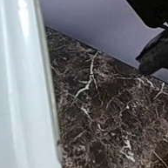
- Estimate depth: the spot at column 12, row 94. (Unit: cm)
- Approximately 5.8 centimetres
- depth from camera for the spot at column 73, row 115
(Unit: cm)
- Approximately 48.1 centimetres
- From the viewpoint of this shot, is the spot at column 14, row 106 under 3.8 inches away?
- Yes
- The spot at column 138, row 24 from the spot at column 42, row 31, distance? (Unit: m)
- Approximately 0.663 metres
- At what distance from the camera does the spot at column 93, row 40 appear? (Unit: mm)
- Approximately 756 millimetres
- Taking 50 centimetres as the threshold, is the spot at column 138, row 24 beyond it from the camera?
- Yes
